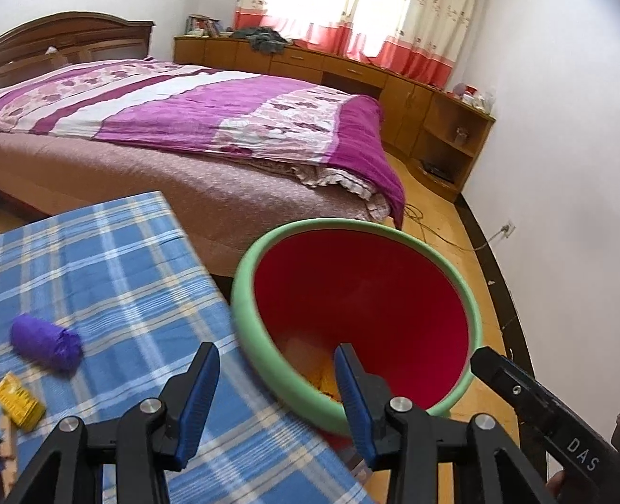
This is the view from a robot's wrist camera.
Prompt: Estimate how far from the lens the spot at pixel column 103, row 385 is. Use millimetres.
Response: 156

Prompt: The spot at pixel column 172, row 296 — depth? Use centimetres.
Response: 24

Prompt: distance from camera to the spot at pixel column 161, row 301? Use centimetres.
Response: 23

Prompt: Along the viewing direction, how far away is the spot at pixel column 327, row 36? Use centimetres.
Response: 248

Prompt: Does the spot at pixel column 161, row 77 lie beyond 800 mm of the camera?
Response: Yes

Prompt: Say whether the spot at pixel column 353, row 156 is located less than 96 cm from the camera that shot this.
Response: Yes

